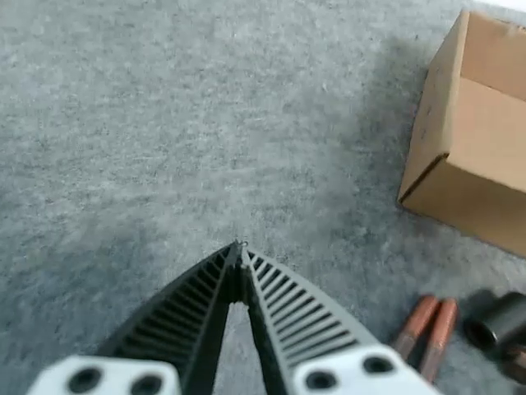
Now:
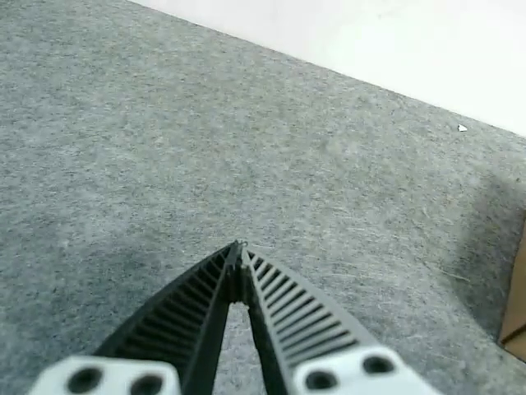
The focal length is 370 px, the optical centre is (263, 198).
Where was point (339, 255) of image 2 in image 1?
[238, 151]
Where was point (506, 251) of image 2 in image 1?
[406, 113]
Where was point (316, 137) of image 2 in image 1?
[202, 24]
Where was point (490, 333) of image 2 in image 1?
[390, 195]
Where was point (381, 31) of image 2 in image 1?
out of view
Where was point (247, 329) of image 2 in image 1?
[147, 245]
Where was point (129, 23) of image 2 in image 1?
out of view
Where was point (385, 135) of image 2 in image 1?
[280, 10]
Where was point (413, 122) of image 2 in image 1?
out of view
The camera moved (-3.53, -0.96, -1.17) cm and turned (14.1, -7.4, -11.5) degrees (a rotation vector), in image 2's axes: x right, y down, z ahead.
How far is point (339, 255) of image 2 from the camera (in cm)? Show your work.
In image 1: (238, 151)
Lens distortion: small
With the camera's turn undone = (238, 151) rotated by (-14.1, 7.4, 11.5) degrees = (286, 243)
Parallax in x = 286 - 339 = -53 px
Pixels from centre = 286 - 263 = 23 px
Depth = (focal length * move right - pixels from centre * move ahead) / parallax = (370 * (-3.53) - 23 * (-1.17)) / (-53) = (-1306.1 - (-26.91)) / (-53) = -1279.19 / (-53) = 24.1 cm
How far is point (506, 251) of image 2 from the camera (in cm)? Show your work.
In image 1: (406, 113)
Lens distortion: small
With the camera's turn undone = (406, 113) rotated by (-14.1, 7.4, 11.5) degrees = (467, 239)
Parallax in x = 467 - 506 = -39 px
Pixels from centre = 467 - 263 = 204 px
Depth = (focal length * move right - pixels from centre * move ahead) / parallax = (370 * (-3.53) - 204 * (-1.17)) / (-39) = (-1306.1 - (-238.68)) / (-39) = -1067.42 / (-39) = 27.4 cm
